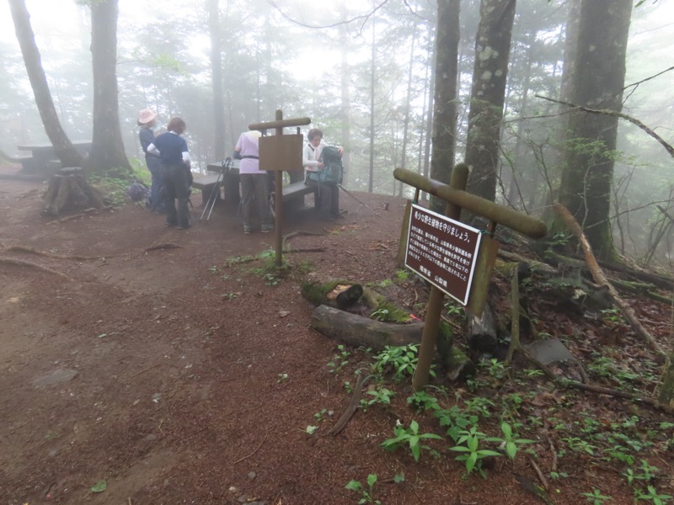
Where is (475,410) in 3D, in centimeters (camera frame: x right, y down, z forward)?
(108, 123, 279)

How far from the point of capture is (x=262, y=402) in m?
3.21

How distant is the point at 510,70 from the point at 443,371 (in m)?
16.3

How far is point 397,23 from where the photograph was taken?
19922mm

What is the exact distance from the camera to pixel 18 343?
4211 mm

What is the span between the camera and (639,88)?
24.2m

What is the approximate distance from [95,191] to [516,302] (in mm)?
10576

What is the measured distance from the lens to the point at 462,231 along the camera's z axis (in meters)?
2.22

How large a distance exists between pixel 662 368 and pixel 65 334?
22.1 feet

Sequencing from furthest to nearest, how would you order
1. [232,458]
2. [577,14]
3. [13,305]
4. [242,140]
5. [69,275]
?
[577,14] → [242,140] → [69,275] → [13,305] → [232,458]

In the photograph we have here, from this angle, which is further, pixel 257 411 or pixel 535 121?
pixel 535 121

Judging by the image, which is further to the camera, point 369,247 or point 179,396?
point 369,247

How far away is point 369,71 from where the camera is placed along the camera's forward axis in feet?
72.8

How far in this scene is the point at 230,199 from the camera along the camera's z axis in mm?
9836

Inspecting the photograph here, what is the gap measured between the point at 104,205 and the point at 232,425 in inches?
355

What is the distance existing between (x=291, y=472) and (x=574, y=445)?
6.70 ft

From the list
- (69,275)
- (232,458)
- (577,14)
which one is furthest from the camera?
(577,14)

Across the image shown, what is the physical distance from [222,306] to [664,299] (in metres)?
6.46

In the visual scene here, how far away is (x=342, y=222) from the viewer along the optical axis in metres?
9.54

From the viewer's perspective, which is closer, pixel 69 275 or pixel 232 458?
pixel 232 458

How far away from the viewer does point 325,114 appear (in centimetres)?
2405

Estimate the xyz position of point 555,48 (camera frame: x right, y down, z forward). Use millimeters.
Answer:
(9032, -8440, 14797)

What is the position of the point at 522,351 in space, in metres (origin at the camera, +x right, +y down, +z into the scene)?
(1.87, 0.99, 3.60)
